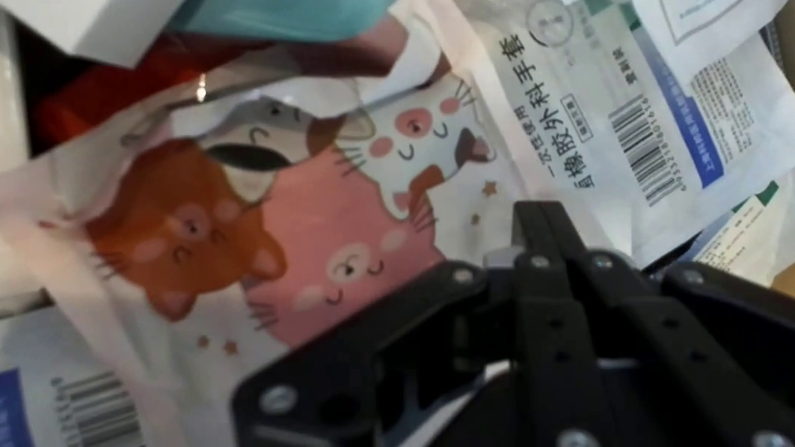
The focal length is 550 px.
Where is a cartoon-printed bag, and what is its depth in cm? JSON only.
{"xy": [212, 227], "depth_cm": 14.3}
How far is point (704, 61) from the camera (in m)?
0.21
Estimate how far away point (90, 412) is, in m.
0.15
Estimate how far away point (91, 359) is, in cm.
15.6
